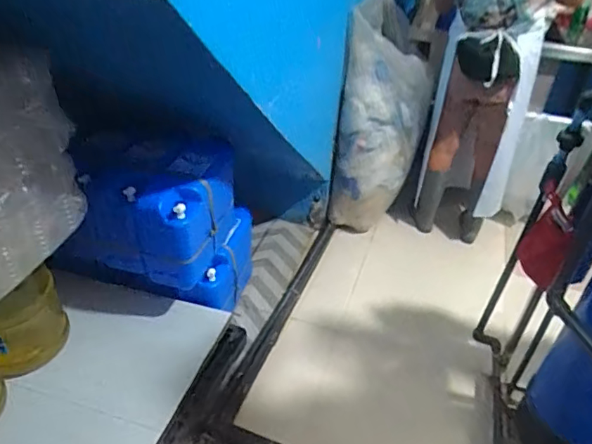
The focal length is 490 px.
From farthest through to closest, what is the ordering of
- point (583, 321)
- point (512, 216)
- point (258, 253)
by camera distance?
point (512, 216)
point (258, 253)
point (583, 321)

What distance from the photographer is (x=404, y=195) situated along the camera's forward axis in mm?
2489

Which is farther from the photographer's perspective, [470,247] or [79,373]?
[470,247]

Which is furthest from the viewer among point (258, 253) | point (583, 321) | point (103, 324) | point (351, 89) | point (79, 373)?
point (258, 253)

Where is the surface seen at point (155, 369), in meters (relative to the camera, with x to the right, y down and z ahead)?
(-0.454, 0.474, 1.588)

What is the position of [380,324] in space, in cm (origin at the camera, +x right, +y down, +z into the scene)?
(35.4, 43.4, 207.7)

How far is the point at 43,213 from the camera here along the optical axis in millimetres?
1151

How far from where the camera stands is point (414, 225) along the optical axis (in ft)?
8.42

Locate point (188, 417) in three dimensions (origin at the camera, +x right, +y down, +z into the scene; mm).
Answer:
(-309, 564, 1421)

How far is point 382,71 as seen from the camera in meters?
2.18

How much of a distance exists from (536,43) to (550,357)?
1211 mm

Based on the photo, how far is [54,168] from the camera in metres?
1.15

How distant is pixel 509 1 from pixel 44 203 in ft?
5.60

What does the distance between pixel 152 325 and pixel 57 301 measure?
0.33m

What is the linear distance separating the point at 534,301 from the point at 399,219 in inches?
41.18

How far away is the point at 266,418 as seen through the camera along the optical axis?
1.60 metres

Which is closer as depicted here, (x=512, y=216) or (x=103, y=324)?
(x=103, y=324)

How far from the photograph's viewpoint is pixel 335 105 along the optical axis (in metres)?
2.21

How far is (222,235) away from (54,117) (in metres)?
0.80

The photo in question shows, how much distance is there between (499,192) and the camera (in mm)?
2391

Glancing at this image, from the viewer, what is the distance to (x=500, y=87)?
6.597 feet

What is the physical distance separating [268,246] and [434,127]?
963 millimetres
